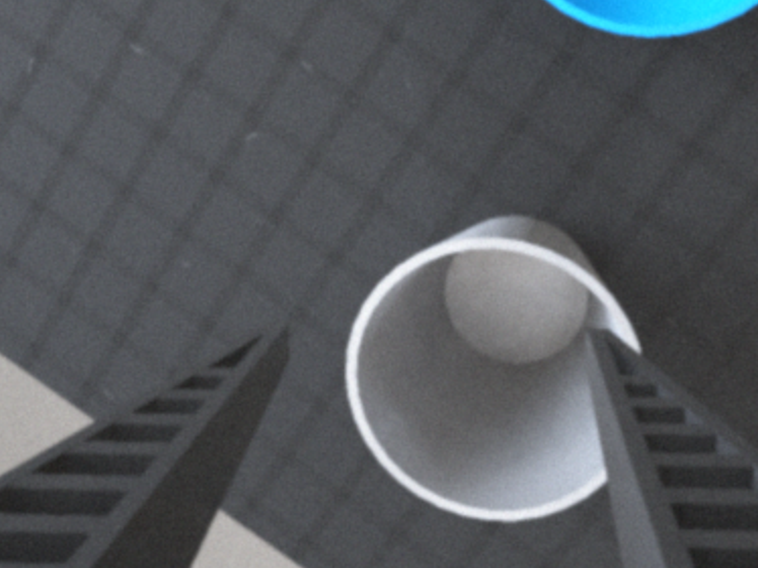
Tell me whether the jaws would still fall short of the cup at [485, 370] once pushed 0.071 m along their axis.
yep
